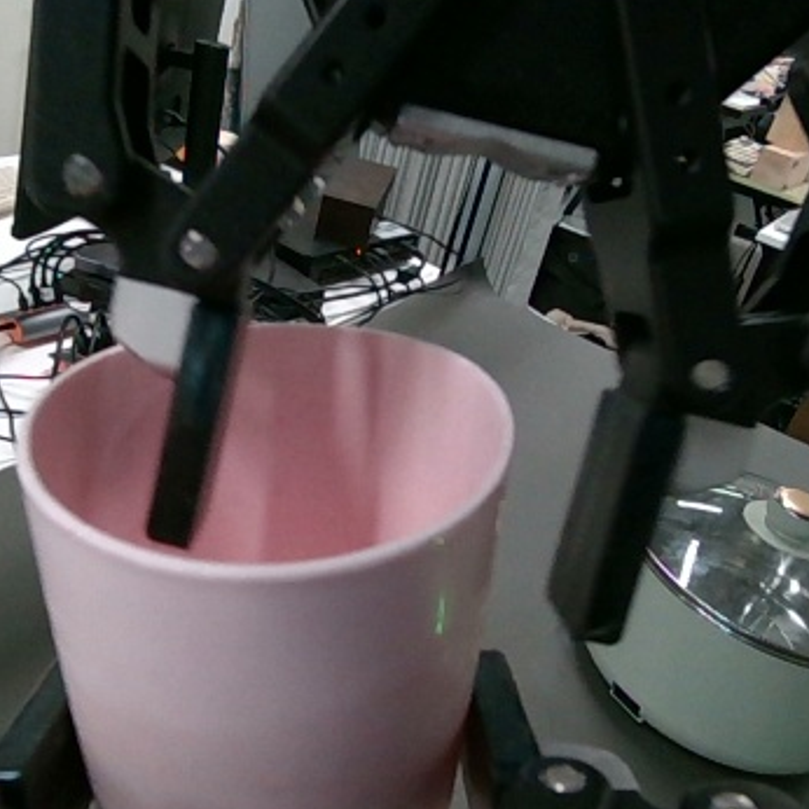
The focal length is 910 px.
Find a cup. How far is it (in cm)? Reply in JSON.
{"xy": [267, 674], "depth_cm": 10.1}
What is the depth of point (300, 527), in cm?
16.5
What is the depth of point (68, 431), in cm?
13.6
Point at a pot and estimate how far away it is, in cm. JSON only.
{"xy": [770, 637], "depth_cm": 63.6}
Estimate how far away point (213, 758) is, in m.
0.11
